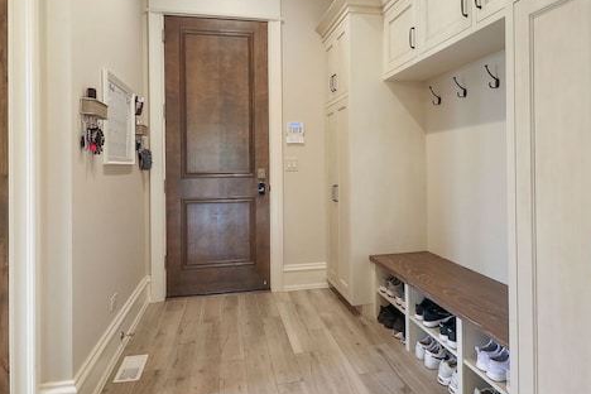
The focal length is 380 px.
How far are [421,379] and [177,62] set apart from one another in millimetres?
2957

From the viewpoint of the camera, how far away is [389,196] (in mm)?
2805

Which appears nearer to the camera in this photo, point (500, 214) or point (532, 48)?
point (532, 48)

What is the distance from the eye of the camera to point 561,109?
40.5 inches

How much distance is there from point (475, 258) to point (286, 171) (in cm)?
176

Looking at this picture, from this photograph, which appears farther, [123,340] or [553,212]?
[123,340]

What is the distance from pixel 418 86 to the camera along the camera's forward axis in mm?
2799

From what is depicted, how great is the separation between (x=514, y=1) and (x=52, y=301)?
2.12 meters

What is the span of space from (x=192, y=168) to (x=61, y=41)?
1.74 meters

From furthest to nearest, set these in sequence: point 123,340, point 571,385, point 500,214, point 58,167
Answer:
point 123,340 → point 500,214 → point 58,167 → point 571,385

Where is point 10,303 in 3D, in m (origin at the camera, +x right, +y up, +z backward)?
(-1.16, -0.43, -1.68)

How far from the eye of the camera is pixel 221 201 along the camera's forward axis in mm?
3420

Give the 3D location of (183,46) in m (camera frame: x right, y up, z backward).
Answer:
(-0.96, 1.31, -3.28)

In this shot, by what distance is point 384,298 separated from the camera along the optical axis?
2768 millimetres

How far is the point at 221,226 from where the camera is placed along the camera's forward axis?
345 centimetres

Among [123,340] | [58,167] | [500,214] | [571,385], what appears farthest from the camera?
[123,340]

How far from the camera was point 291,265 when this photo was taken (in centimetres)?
354

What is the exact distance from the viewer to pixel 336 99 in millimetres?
3096

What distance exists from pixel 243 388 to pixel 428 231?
1.67 m

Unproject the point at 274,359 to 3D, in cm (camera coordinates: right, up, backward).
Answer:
(-11, -93, -230)

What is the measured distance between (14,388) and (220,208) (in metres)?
1.92

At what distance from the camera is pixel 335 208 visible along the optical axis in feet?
10.6

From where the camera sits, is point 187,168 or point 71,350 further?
point 187,168
